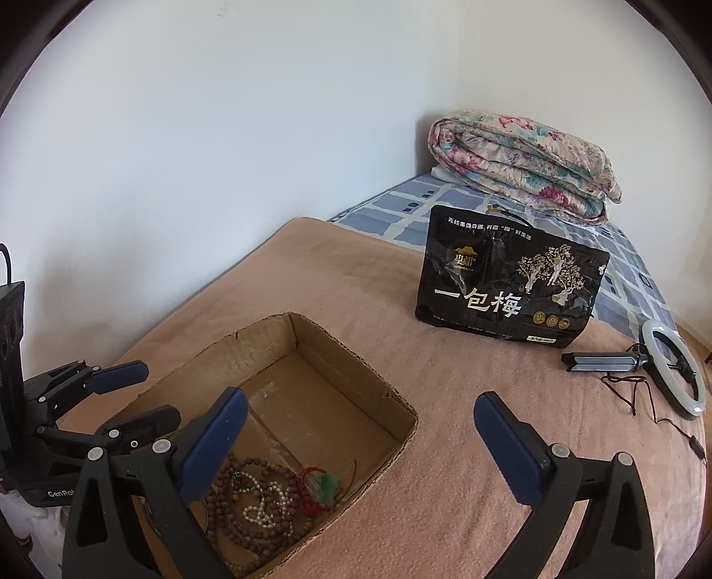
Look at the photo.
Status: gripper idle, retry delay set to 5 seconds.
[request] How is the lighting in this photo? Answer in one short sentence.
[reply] The scene is lit by soft, fairly even light.
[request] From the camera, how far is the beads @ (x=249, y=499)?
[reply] About 17.7 centimetres
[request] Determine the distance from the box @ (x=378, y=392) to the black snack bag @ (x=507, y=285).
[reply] About 20.0 centimetres
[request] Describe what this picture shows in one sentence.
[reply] Robot grippers reach over a bed that holds an open cardboard box with bead strands inside, a black snack bag, a ring-shaped light and a folded floral quilt.
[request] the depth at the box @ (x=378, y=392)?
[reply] About 21.5 centimetres
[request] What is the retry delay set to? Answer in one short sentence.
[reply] The retry delay is set to 5 seconds.
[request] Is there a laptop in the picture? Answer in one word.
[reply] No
